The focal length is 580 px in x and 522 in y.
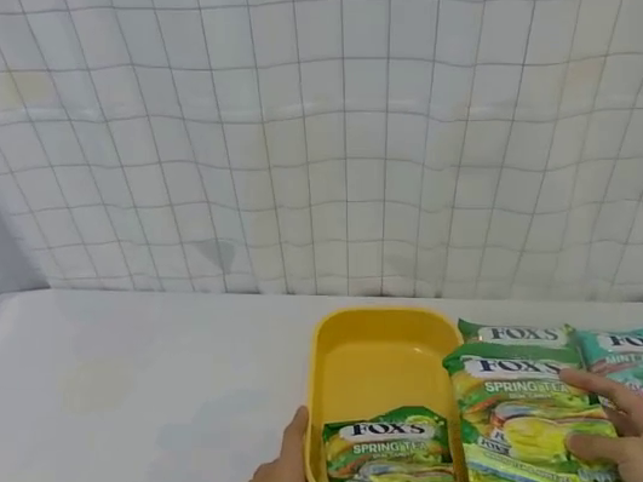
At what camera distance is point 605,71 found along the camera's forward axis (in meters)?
0.561

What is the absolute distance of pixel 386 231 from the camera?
0.717 metres

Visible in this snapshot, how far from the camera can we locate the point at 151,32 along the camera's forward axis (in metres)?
0.541

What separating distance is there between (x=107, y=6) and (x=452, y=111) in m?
0.352

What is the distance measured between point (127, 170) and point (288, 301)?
0.282 m

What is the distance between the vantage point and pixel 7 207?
0.704 meters

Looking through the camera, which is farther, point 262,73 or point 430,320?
point 430,320

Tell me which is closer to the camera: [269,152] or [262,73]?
[262,73]

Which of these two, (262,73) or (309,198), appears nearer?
(262,73)

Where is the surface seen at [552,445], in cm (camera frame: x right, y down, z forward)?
(18.9, 18.5, 49.1)

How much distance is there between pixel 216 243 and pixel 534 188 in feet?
1.268

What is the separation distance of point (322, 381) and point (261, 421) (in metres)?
0.081

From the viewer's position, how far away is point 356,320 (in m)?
0.661

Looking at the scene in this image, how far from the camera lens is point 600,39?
535mm

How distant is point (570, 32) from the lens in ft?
1.715

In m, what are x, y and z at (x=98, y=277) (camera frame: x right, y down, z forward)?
(-0.303, 0.054, 0.783)

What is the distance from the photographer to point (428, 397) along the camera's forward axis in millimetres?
648

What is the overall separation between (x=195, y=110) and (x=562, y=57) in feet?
1.200

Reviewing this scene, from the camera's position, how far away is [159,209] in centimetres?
70.4

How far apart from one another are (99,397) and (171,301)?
0.554 feet

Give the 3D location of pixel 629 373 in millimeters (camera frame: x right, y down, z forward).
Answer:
(327, 155, 633)
